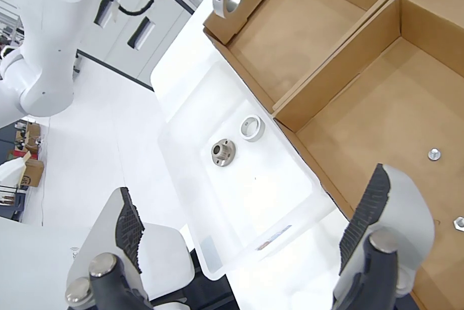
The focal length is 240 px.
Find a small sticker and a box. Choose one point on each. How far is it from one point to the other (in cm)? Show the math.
Small sticker: at (287, 228), depth: about 32.3 cm
Box: at (34, 169), depth: about 360.2 cm
Difference across the image: about 342.6 cm
Depth difference = 360.2 - 32.3 = 327.9 cm
Distance = sqrt(difference across the image^2 + depth difference^2) = sqrt(342.6^2 + 327.9^2) = 474.2 cm
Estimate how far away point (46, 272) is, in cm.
35.3
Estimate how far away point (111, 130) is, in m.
2.617
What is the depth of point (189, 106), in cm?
44.9
